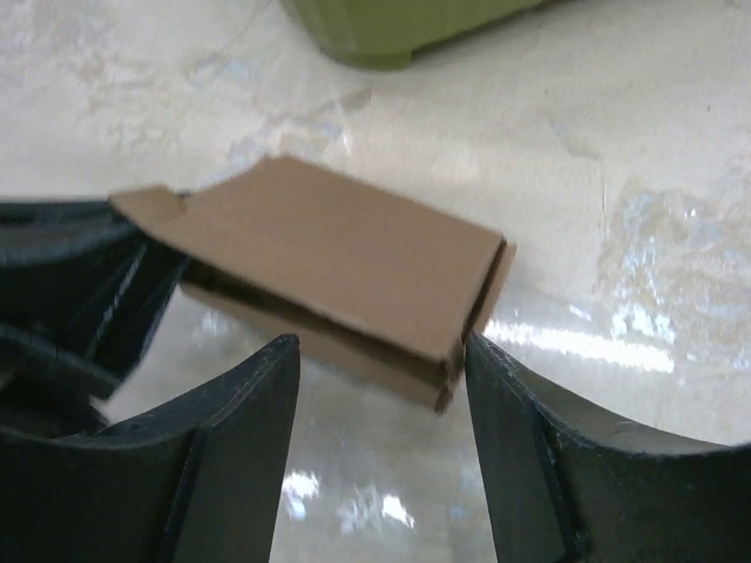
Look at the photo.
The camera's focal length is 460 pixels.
Is the cardboard @ (381,280) located up or down from the olive-green fruit bin @ (369,34), as seen in the picture? Answer: down
Can you tell me whether moving the gripper 300 millimeters forward would bring its fingertips beyond the olive-green fruit bin @ (369,34)? Answer: Yes.
